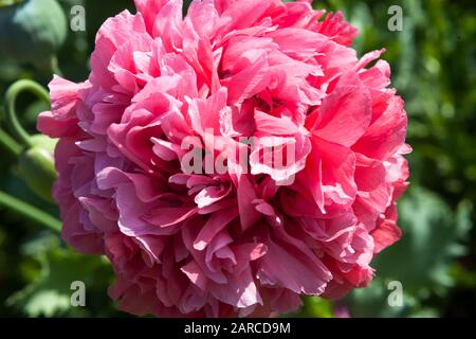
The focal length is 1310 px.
distance from the green leaf located at [55, 280] to the green seed pod located at [39, 166]? Tell me briefly.
Answer:
Straight line: 7.2 centimetres.
Estimate the camera's range to the green leaf located at [55, 280]. Tell me briefly.
Answer:
Looks like 49.3 centimetres.
Length of the straight line joining the green stem located at [13, 112] and the surface at [55, 27]? Answer in a sentence.
Answer:
They're about 3.7 centimetres apart.
Of the surface at [63, 55] and the green stem located at [13, 112], which lies nearer to the camera? Answer in a sentence.
Answer:
The green stem located at [13, 112] is nearer the lens.
What's the distance to the green seed pod located at [39, 166] from the camera position? Tell me briefly.
Answer:
About 43.5 centimetres.
the surface at [446, 157] or the surface at [55, 27] nearer to camera
Answer in a sentence.
Answer:
The surface at [55, 27] is in front.
